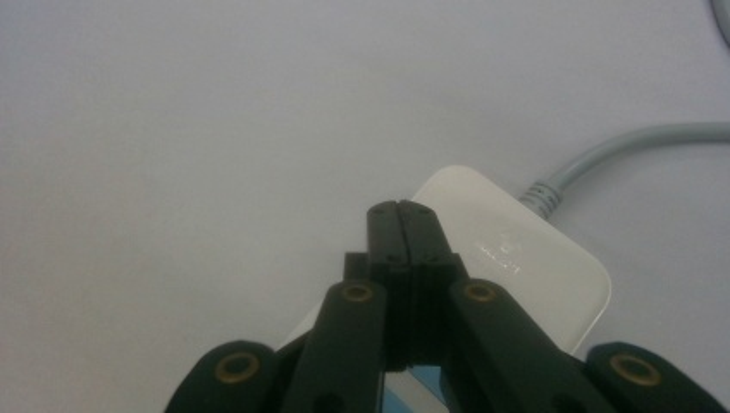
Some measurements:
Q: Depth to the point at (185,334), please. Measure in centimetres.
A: 15.6 centimetres.
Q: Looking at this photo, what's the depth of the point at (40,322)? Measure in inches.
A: 6.4 inches.
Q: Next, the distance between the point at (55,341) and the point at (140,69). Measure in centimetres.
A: 13.8 centimetres.
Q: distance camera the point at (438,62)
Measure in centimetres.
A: 18.5 centimetres.
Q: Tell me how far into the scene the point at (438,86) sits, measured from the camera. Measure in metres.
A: 0.181 metres.
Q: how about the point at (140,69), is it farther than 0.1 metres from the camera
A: Yep.
